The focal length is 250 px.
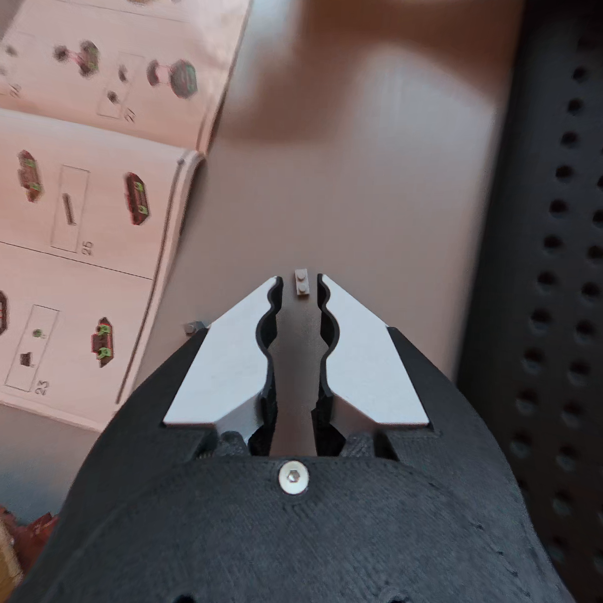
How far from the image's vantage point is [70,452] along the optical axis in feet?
0.52

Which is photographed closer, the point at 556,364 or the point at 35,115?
the point at 556,364

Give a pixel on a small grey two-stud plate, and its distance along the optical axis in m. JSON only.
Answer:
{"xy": [301, 282], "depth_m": 0.165}

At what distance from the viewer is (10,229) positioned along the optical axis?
17.3 cm

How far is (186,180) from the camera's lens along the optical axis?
165mm

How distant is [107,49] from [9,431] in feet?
0.90

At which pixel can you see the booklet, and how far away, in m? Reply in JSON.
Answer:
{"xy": [81, 195], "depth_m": 0.169}

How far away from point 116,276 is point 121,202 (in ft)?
0.16

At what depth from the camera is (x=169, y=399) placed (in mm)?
70

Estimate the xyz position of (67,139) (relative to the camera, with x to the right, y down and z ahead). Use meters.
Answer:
(-0.158, -0.109, 0.171)

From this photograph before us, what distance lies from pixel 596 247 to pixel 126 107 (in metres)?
0.31

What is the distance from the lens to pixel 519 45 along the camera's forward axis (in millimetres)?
177

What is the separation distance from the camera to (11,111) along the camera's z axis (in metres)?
0.18

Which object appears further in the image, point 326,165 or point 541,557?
point 326,165

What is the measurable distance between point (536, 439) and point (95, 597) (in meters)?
0.18

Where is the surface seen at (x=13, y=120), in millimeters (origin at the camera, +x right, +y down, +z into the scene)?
(-200, -126, 176)

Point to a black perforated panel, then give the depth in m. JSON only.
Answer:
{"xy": [554, 261], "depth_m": 0.140}

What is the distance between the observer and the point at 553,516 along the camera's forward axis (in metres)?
0.12

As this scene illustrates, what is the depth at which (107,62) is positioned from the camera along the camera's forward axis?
0.19 m

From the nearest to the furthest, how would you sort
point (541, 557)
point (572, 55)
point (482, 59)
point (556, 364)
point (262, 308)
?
point (541, 557), point (262, 308), point (556, 364), point (572, 55), point (482, 59)
